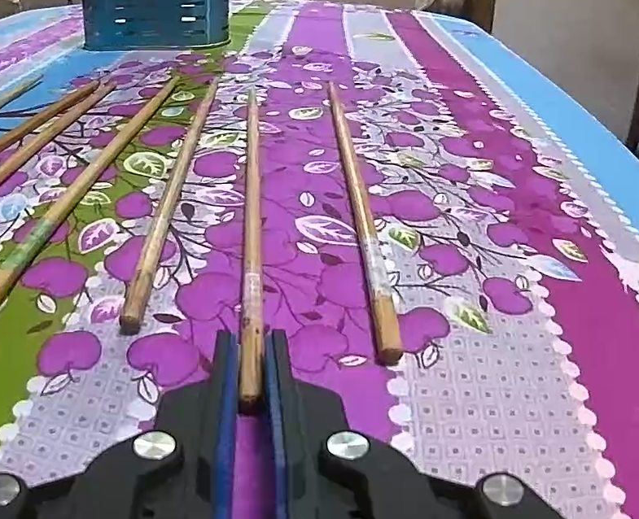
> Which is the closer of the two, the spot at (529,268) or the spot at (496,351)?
spot at (496,351)
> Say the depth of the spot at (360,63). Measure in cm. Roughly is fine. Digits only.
39
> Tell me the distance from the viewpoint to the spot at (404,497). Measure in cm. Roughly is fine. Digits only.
7
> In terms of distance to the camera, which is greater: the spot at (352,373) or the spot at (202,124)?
spot at (202,124)
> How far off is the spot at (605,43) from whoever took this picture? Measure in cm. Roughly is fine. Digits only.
144
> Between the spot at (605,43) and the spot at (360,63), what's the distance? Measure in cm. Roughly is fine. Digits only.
157
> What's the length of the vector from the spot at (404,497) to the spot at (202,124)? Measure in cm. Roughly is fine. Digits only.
23
